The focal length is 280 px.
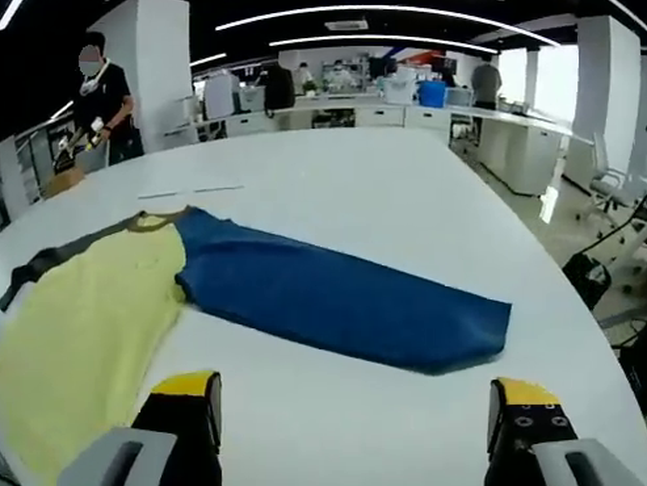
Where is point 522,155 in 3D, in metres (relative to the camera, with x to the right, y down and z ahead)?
(1.848, -0.842, 2.026)

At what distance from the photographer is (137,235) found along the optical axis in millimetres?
346

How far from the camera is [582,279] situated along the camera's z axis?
0.851 metres

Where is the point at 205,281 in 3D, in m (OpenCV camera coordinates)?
(-0.114, 0.037, 0.250)

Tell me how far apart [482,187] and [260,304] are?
38.9 centimetres

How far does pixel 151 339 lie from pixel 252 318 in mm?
95

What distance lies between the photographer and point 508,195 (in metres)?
2.201

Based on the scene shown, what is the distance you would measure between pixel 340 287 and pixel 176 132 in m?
2.954

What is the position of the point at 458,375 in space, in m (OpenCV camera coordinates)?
(0.089, 0.089, 0.156)

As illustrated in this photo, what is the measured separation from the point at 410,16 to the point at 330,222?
6340mm

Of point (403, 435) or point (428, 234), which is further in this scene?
point (428, 234)

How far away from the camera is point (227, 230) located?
332mm

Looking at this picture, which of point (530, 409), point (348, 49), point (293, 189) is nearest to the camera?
point (530, 409)

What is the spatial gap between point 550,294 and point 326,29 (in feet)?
20.767

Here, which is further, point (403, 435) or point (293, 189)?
point (293, 189)

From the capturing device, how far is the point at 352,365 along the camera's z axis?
0.175 m

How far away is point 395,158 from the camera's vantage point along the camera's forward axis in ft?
1.753

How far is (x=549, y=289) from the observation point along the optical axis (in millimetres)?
201

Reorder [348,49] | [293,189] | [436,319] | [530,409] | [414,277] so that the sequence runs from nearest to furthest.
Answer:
[530,409], [436,319], [414,277], [293,189], [348,49]

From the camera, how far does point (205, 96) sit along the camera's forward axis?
214.1 centimetres

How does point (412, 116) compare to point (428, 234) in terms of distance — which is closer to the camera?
point (428, 234)

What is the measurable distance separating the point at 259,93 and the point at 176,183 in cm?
200.3

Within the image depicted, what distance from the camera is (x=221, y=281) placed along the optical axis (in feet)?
0.822
